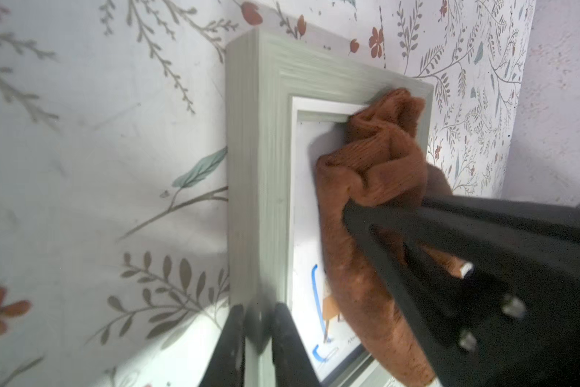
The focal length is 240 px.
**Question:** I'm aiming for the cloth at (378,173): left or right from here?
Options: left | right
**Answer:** right

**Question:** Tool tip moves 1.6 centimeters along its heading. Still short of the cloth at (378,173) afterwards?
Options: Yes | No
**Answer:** Yes

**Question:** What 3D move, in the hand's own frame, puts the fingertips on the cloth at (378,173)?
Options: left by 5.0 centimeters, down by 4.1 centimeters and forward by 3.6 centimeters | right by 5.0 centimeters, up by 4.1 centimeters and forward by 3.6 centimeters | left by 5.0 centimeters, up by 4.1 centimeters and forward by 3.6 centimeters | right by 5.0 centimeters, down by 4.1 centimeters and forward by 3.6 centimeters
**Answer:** right by 5.0 centimeters, up by 4.1 centimeters and forward by 3.6 centimeters

